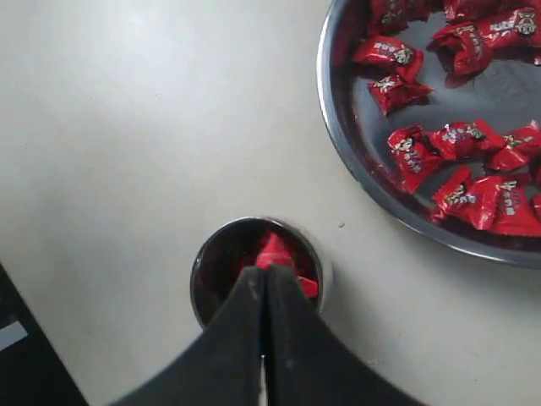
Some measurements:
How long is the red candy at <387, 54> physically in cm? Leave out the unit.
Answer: 4.3
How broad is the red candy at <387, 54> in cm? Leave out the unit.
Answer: 2.1
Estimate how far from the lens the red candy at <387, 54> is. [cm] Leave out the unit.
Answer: 27.7
